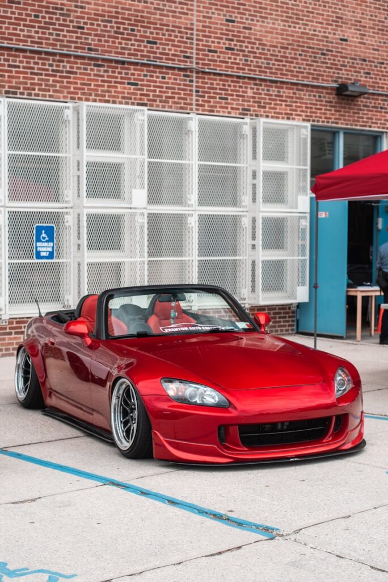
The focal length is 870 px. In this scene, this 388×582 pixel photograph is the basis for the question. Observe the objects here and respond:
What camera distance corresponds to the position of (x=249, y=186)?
14141 millimetres

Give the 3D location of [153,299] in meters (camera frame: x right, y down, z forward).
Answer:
(-0.34, 0.07, 7.24)

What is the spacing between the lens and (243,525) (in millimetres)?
4684

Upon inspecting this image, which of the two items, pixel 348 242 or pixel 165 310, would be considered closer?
pixel 165 310

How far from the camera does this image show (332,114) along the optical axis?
15.1 metres

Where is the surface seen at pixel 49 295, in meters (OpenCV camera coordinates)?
(-2.07, 0.06, 12.40)

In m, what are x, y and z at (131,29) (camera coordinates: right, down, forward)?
(-0.93, -3.87, 12.88)

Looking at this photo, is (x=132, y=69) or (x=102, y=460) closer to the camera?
(x=102, y=460)

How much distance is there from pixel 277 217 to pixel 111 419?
8508mm

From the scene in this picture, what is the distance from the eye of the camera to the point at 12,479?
5719 millimetres

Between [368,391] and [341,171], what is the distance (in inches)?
97.0

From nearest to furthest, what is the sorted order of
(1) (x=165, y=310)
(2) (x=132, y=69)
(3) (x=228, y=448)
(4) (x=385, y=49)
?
(3) (x=228, y=448), (1) (x=165, y=310), (2) (x=132, y=69), (4) (x=385, y=49)

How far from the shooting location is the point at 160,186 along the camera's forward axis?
13312 mm

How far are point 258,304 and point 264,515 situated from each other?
30.8 ft

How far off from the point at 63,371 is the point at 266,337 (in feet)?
5.70

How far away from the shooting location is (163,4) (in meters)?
13.1

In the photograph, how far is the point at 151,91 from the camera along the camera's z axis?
1312cm

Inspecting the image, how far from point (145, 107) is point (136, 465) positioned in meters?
8.06

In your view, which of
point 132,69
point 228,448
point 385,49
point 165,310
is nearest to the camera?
point 228,448

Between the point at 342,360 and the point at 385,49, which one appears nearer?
the point at 342,360

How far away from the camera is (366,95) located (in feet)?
51.0

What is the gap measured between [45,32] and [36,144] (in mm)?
1556

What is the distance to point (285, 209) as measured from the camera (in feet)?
47.3
